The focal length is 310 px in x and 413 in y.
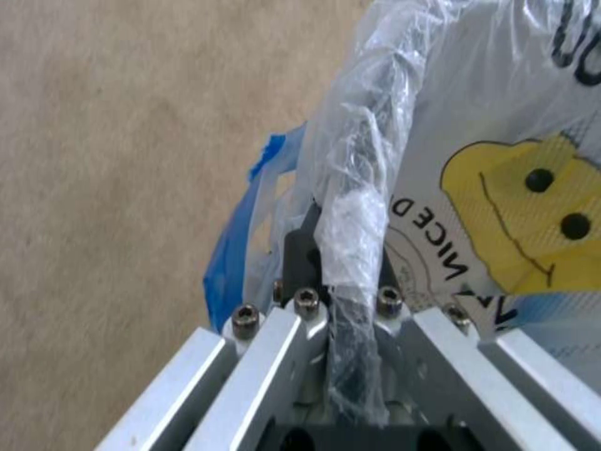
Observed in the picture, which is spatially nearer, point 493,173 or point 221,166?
point 493,173

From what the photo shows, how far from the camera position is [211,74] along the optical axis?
0.536 meters

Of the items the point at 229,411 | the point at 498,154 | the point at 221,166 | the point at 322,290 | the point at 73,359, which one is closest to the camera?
the point at 229,411

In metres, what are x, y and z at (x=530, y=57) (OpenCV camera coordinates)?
(0.114, -0.064, 0.151)

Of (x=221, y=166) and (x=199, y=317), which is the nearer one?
(x=199, y=317)

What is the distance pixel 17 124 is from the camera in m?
0.404

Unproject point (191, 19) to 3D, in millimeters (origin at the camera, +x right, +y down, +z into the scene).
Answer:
(-206, -289, 557)

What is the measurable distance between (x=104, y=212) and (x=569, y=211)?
48.9 cm

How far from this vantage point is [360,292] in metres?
0.098

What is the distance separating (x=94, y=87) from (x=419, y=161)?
489 millimetres

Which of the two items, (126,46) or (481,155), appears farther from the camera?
(126,46)

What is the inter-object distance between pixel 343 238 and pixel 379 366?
1.30 inches

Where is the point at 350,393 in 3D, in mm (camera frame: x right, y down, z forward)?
(15, 39, 95)

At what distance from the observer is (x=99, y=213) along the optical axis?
409 mm

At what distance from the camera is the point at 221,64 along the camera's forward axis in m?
0.549

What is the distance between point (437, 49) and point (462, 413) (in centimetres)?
12.1

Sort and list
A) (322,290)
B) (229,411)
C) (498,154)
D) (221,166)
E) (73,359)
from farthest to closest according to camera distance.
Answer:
1. (221,166)
2. (73,359)
3. (498,154)
4. (322,290)
5. (229,411)

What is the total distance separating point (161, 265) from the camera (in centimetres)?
41.6

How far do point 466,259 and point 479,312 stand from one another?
34mm

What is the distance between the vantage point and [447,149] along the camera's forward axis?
18.8 centimetres

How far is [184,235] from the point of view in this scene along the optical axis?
438 mm

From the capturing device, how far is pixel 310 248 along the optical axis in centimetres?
11.9

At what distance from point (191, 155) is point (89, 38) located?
0.218 m
